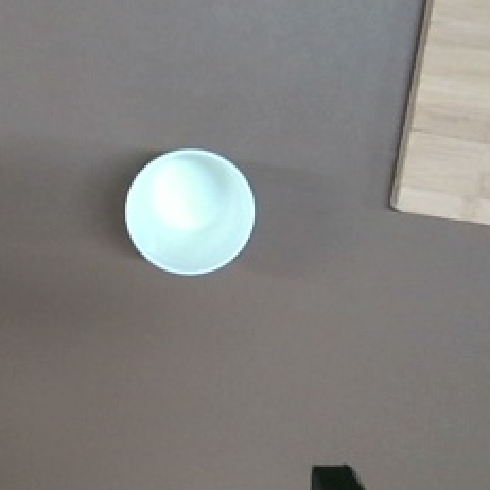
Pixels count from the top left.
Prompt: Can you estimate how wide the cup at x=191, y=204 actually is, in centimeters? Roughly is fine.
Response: 8 cm

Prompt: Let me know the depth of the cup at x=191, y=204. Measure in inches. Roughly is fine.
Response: 21 in

